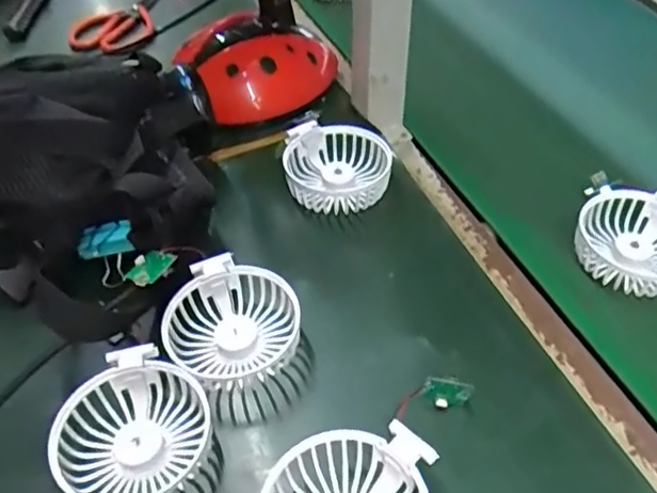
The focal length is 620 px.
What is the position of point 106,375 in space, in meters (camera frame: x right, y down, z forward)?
(-0.136, 0.079, 0.384)

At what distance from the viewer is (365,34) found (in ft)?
1.705

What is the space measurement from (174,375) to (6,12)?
0.614 metres

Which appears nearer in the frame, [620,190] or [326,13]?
[620,190]

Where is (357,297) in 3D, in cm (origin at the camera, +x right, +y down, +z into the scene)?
(2.2, 3.8, 46.7)

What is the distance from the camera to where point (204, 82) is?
0.593 meters

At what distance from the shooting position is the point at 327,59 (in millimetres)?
654

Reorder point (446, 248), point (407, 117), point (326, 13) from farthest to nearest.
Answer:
1. point (326, 13)
2. point (407, 117)
3. point (446, 248)

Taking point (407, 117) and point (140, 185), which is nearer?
point (140, 185)

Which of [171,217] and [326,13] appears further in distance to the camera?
[326,13]

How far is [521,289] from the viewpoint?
460mm

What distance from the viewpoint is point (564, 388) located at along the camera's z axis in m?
0.396

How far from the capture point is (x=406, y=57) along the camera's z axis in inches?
21.22

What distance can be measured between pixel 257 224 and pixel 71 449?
227mm

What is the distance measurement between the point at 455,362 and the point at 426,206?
14.7cm

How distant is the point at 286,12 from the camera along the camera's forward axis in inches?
24.42

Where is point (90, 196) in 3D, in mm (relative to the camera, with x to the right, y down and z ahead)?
(-169, -35, 445)

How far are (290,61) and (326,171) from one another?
0.137 metres

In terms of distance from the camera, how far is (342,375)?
427mm

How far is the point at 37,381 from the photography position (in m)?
0.393

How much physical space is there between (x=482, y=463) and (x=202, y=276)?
22.0 centimetres

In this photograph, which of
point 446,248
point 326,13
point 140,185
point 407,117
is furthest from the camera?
point 326,13

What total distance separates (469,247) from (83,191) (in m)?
0.291
